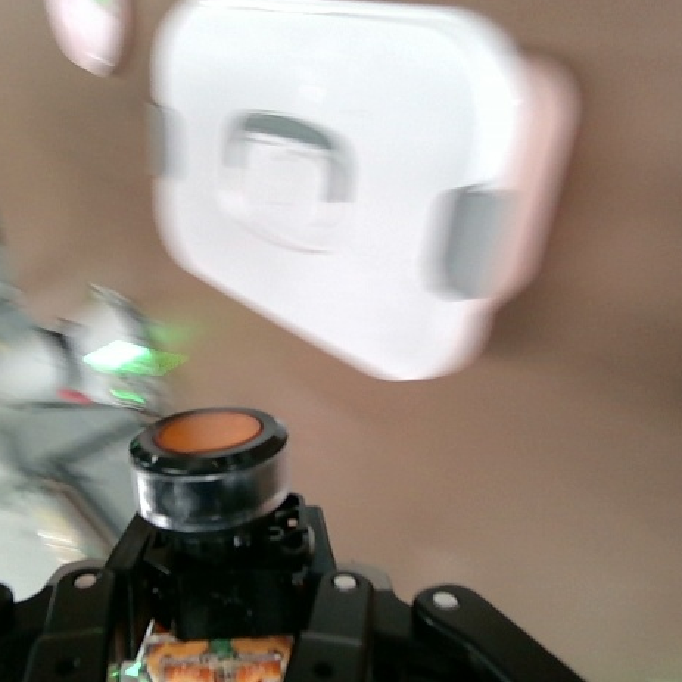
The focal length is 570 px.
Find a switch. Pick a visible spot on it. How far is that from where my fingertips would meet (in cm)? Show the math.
Where the fingertips would meet: at (234, 538), depth ≈ 16.4 cm
Switch: at (208, 464), depth ≈ 12.5 cm
Forward = object depth - fingertip depth = 12.5 - 16.4 = -3.9 cm
Right of the fingertips ≈ -0.3 cm
Down from the fingertips ≈ -3.0 cm
Total distance = √(forward² + right² + down²) = √((-3.9)² + (-0.3)² + (-3.0)²) = 4.9 cm
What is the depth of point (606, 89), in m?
0.393
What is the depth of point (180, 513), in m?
0.123
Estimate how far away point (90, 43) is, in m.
0.849
